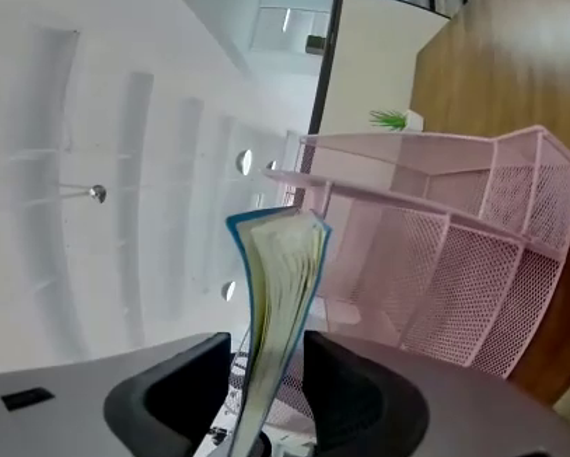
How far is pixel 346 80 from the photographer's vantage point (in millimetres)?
582

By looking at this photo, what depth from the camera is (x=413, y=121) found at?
1.477ft

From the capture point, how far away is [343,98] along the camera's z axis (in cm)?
59.8

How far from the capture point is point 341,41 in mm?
556
